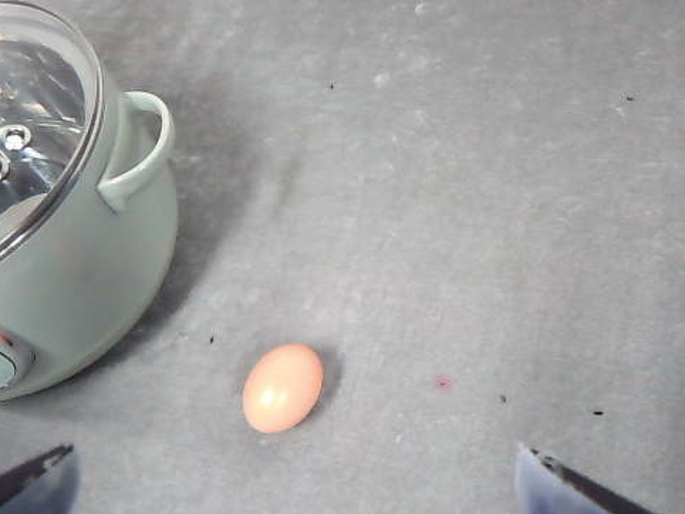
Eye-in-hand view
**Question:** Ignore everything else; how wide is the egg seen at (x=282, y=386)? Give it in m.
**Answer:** 0.048 m wide.

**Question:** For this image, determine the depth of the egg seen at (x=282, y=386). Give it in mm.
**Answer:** 376 mm from the camera.

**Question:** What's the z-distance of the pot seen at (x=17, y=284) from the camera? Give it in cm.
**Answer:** 34.4 cm.

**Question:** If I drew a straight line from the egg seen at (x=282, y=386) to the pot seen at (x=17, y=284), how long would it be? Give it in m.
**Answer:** Estimated: 0.154 m.

